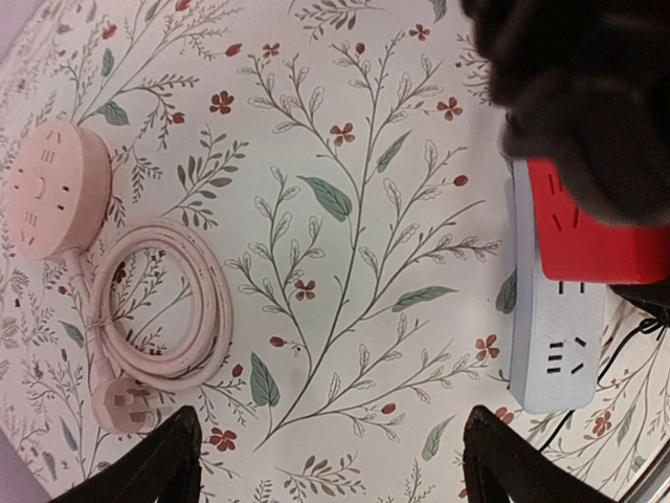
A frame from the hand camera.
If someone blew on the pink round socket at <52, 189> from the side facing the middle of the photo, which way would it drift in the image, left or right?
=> left
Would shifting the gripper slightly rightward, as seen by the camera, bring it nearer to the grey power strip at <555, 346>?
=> yes
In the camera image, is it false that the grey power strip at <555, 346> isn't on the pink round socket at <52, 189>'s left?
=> no
